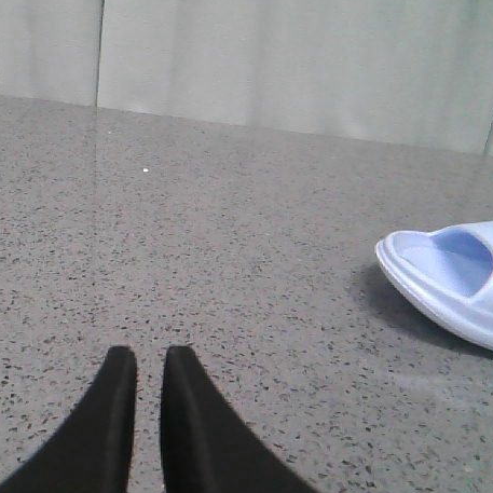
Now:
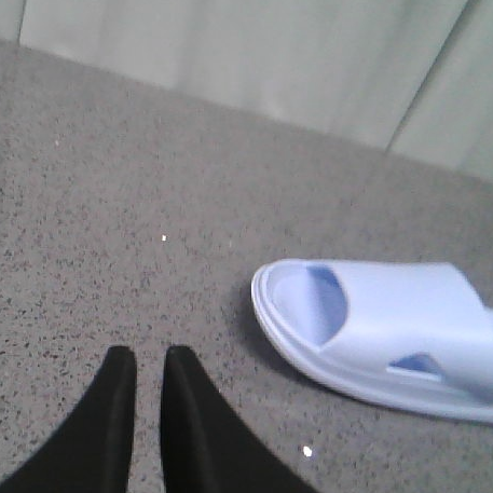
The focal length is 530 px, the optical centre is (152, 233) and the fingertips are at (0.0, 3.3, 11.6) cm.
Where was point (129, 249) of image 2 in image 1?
[234, 244]
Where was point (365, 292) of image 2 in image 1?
out of view
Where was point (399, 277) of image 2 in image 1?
out of view
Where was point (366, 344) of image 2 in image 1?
out of view
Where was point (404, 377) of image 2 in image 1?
out of view
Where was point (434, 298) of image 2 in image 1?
out of view
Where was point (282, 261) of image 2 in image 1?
[403, 231]
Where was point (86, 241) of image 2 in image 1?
[189, 239]
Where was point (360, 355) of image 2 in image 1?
out of view
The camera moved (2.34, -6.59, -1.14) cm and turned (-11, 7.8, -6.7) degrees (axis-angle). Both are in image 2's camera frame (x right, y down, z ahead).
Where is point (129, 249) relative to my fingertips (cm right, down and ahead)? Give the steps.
Match in image 1: (234, 244)
Lens distortion: small
With the camera's turn undone = (234, 244) rotated by (11, -7.8, 6.7) degrees = (166, 147)
Parallax in y = 147 − 249 = -102 px
Pixels from centre = 147 − 233 = -86 px
Depth = (focal length × move down − pixels from centre × move ahead) ÷ parallax = (530 × (-6.59) − (-86) × (-1.14)) ÷ (-102) = (-3492.7 − 98.04) ÷ (-102) = -3590.74 ÷ (-102) = 35.2 cm
Right of the camera = (x − centre x) × depth ÷ focal length = (129 − 152) × 35.2 ÷ 530 = -1.5 cm
Down from the camera = (y − centre y) × depth ÷ focal length = (249 − 233) × 35.2 ÷ 530 = 1.1 cm
Offset = (right, down, depth) − fingertips = (-1.5, 1.1, 35.2) − (0.0, 3.3, 11.6) = (-1.5, -2.2, 23.6) cm
Between the fingers? no
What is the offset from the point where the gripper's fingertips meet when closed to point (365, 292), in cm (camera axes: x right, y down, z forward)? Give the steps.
Match in image 1: out of view, so can't triangulate
Estimated depth ≈ 30.7 cm
Right of the camera = (x − centre x) × depth ÷ focal length = (365 − 152) × 30.7 ÷ 530 = 12.3 cm
Down from the camera = (y − centre y) × depth ÷ focal length = (292 − 233) × 30.7 ÷ 530 = 3.4 cm
Offset = (right, down, depth) − fingertips = (12.3, 3.4, 30.7) − (0.0, 3.3, 11.6) = (12.3, 0.1, 19.1) cm
Between the fingers? no
